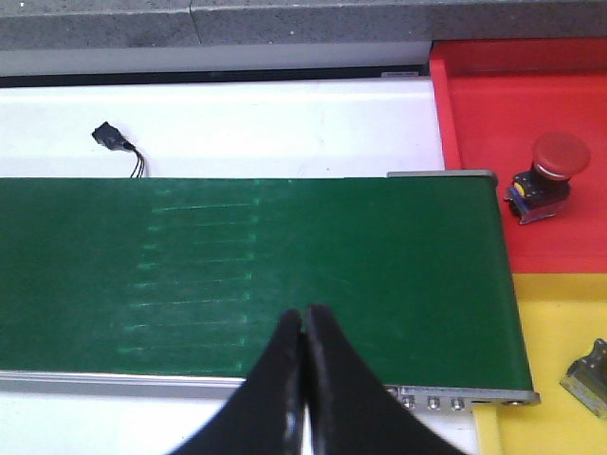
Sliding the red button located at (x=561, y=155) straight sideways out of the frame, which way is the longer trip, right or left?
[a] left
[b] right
a
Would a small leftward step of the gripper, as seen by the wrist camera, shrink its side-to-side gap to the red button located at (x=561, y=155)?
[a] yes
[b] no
b
